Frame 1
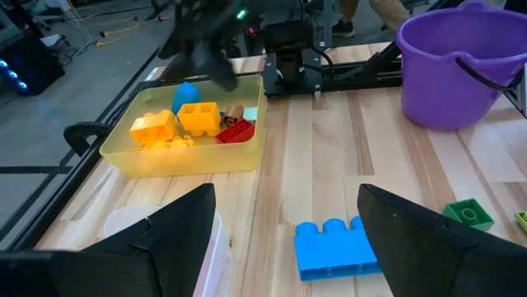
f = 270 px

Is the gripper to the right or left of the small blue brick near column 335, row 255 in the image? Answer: left
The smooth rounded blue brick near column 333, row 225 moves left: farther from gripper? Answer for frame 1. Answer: Nope.
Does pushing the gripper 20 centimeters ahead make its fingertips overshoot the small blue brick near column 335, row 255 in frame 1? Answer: Yep.
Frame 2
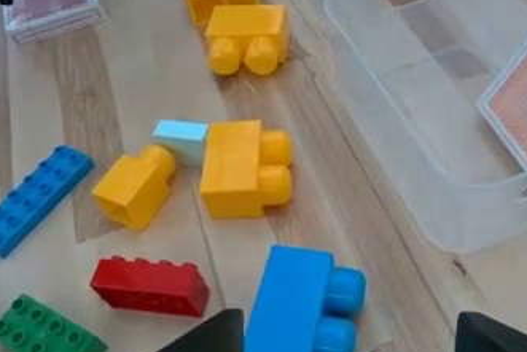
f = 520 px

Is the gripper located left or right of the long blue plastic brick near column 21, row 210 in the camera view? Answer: right
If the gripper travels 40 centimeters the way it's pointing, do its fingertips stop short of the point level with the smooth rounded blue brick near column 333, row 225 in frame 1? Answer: Nope.
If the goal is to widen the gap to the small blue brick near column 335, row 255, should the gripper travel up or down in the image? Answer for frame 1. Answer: up
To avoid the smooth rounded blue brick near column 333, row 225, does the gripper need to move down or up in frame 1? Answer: up
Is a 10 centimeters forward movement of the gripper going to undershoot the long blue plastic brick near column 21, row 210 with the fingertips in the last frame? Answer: Yep.
